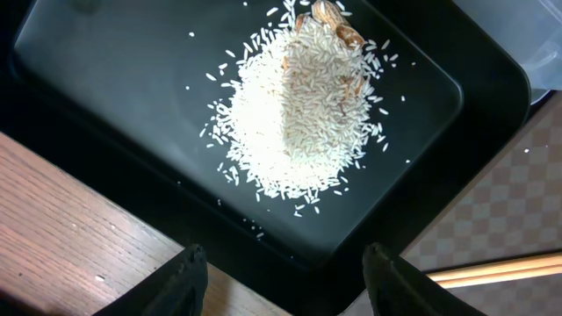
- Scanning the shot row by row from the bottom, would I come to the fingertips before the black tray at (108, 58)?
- Yes.
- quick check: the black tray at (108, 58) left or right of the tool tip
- Left, as far as I can tell.
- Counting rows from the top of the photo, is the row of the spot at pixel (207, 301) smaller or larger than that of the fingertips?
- The row number is larger for the spot at pixel (207, 301).
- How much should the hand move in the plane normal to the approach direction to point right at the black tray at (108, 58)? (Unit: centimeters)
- It's 10.9 cm to the left and 5.1 cm up in the gripper's frame.
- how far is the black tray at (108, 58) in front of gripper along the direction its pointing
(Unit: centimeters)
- Roughly 11.5 cm.
